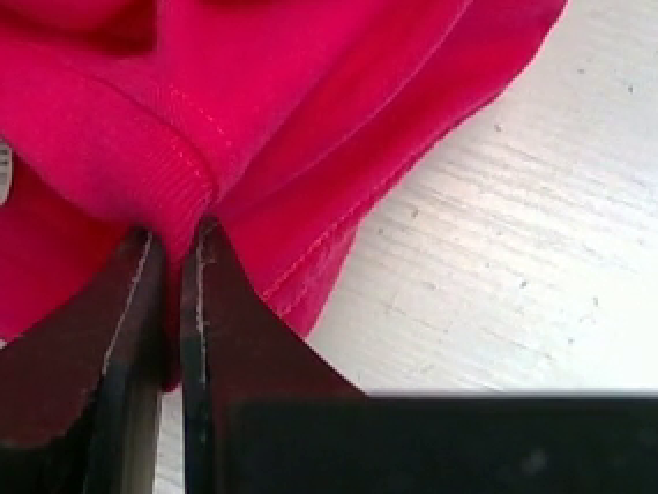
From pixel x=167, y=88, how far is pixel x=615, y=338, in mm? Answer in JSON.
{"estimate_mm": 151}
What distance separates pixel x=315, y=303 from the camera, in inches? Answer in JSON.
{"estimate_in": 9}
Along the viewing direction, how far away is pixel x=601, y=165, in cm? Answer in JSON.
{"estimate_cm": 26}
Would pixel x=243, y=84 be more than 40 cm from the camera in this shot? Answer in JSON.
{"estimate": false}
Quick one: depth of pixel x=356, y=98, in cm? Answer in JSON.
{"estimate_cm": 19}
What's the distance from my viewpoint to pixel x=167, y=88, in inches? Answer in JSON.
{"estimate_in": 6}
